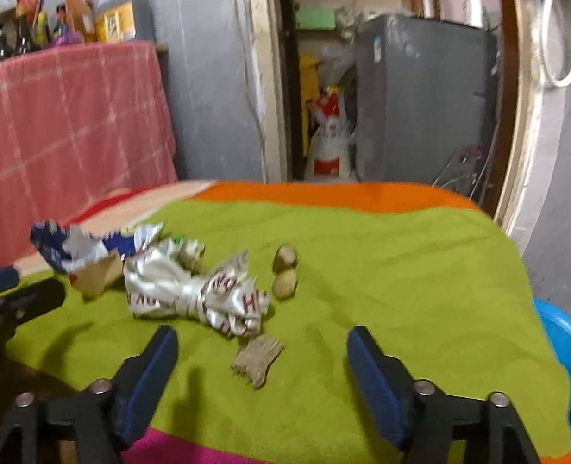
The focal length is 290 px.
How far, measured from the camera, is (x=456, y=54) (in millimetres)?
739

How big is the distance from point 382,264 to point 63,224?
0.393 m

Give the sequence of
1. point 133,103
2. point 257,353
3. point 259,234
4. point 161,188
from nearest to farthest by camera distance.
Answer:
point 257,353, point 259,234, point 161,188, point 133,103

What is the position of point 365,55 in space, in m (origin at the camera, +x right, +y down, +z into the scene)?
(0.357, -0.760, 1.022)

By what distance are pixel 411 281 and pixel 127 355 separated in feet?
0.586

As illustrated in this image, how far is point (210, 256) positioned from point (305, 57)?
145.9 centimetres

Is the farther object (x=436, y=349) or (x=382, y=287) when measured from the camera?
(x=382, y=287)

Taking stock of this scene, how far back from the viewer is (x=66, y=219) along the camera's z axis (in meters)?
0.313

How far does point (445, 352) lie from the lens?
11.7cm

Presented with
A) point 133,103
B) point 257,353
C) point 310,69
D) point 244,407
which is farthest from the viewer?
point 310,69

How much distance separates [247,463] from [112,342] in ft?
0.352

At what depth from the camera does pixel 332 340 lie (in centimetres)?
14.2

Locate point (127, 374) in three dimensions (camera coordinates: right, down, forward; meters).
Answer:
(-0.049, 0.044, 0.071)

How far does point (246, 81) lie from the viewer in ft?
1.920

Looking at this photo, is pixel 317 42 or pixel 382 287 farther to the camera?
pixel 317 42

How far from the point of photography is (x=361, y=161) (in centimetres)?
134.7

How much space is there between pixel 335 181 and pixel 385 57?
809 millimetres

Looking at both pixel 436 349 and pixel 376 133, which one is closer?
pixel 436 349

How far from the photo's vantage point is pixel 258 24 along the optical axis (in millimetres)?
510

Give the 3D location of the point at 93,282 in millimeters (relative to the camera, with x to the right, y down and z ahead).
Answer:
(-140, 35, 171)

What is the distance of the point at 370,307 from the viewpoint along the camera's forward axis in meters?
0.158

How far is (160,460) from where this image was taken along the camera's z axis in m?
0.086

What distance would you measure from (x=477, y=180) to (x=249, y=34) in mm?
882
